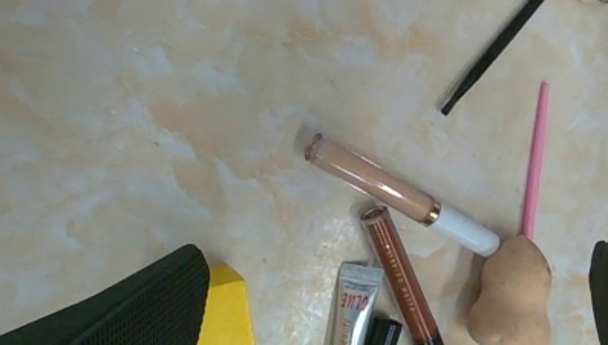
Q: Who's closer to the camera, pixel (x=284, y=82) or pixel (x=179, y=330)?
A: pixel (x=179, y=330)
Q: Who's closer to the camera, pixel (x=452, y=204) or pixel (x=198, y=328)?
A: pixel (x=198, y=328)
Q: Who's closer to the camera, pixel (x=523, y=85) or pixel (x=46, y=20)?
A: pixel (x=46, y=20)
Q: Need depth of pixel (x=104, y=203) from the camera. [centimetres] Roughly is fine. Just the number.
A: 26
Q: Q: distance between pixel (x=179, y=330) and pixel (x=452, y=204) in centimetres? Roughly is fine. Just the number.
A: 20
Q: Roughly how far is pixel (x=284, y=82) from pixel (x=104, y=203) in the actual scene in centimetres? Roughly is fine. Just the number.
A: 8
Q: Distance between pixel (x=198, y=328) and pixel (x=46, y=20) please
[centimetres] Roughly is fine. Just the number.
A: 15
